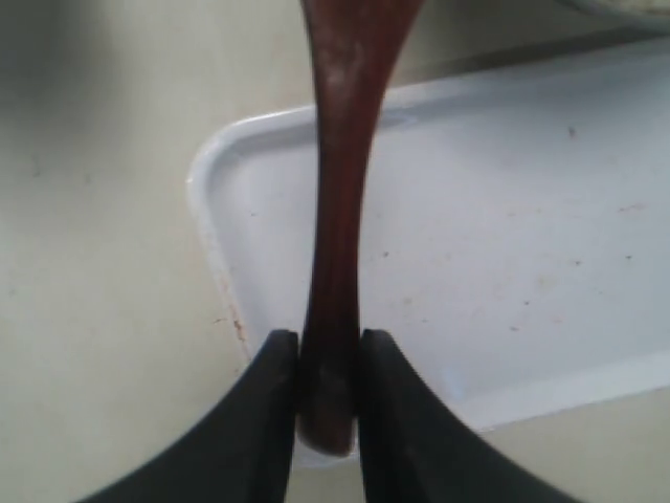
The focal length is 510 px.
The depth of pixel (226, 315) is 226 mm.
Weighing pixel (388, 484) against the white rectangular tray seen at (503, 262) for camera distance, the nearer is pixel (388, 484).
From the lens, the dark reddish-brown spoon seen at (339, 210) is about 94 mm away.
Comparing pixel (285, 320) with pixel (270, 74), the nearer to the camera is pixel (270, 74).
From the viewpoint of this photo, pixel (521, 435) is 299 mm away.
Judging by eye, pixel (626, 84) is 201 mm from the camera.
Relative to the camera, pixel (575, 447) sits at a depth of 313 mm.
